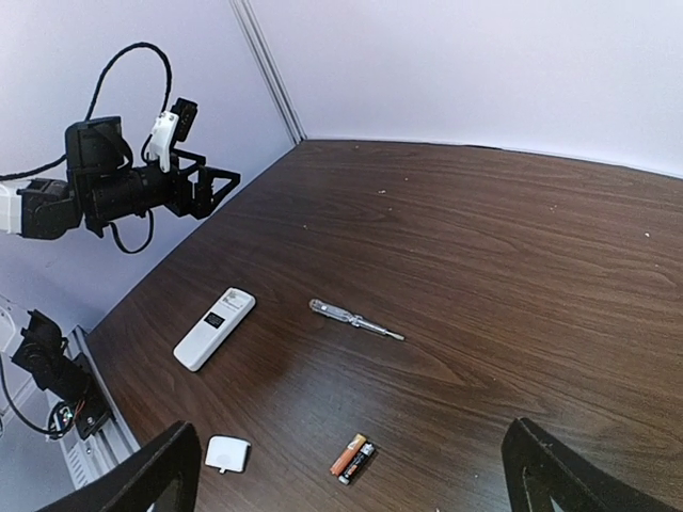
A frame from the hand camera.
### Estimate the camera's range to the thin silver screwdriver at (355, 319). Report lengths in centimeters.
41.1 cm

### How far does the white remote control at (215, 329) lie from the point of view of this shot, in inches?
17.8 in

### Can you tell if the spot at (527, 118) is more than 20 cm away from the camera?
yes

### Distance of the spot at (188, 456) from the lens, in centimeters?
8.5 cm

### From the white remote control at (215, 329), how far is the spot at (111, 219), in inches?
7.7 in

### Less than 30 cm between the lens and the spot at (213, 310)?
no

